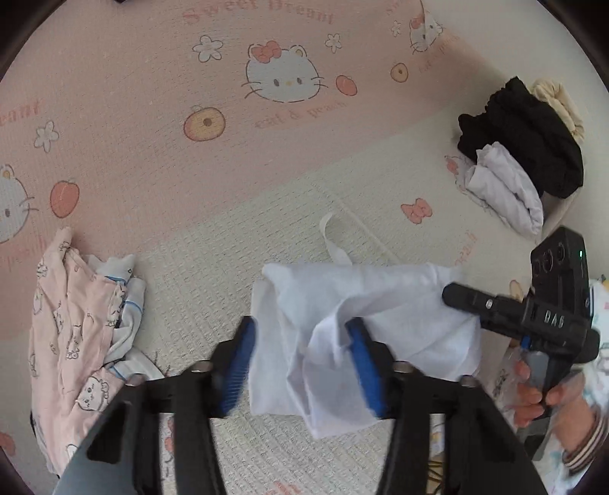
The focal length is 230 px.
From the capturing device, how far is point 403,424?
0.171 feet

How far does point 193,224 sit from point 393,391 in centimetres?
26.1

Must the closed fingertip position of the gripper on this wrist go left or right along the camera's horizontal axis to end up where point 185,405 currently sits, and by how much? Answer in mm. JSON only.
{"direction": "left", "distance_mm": 38}

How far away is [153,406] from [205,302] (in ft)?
0.523

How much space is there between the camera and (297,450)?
0.162 metres

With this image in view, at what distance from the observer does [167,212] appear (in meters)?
0.260

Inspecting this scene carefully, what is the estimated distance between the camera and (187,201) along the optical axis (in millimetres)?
270

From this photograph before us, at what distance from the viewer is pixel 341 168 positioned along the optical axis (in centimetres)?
32.9

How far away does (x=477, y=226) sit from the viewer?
1.032 ft

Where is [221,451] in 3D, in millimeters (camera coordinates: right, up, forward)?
(-74, -178, 153)

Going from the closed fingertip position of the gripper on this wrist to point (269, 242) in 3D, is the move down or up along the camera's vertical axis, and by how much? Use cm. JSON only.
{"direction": "up", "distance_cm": 5.2}

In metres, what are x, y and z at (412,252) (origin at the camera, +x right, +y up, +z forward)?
(0.137, 0.008, 0.271)

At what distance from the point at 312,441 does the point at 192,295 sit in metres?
0.185

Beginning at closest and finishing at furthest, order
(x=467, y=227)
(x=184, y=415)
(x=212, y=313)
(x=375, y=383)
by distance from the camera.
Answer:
(x=184, y=415), (x=375, y=383), (x=212, y=313), (x=467, y=227)

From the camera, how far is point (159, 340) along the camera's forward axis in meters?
0.191

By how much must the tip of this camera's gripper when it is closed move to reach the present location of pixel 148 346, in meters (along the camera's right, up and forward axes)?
(-0.154, -0.053, 0.055)

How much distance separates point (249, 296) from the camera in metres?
0.226

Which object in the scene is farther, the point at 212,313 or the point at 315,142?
the point at 315,142

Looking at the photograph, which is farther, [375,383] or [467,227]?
[467,227]

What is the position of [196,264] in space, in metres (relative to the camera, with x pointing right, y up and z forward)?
(-0.114, -0.006, 0.234)

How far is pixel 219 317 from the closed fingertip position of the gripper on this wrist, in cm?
11.7

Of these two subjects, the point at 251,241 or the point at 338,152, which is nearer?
the point at 251,241

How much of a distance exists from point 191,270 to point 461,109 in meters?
0.866

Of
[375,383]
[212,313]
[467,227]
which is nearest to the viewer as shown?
[375,383]

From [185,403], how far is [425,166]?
1.513 ft

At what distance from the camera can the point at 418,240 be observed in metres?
0.281

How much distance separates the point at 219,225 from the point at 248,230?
0.117 ft
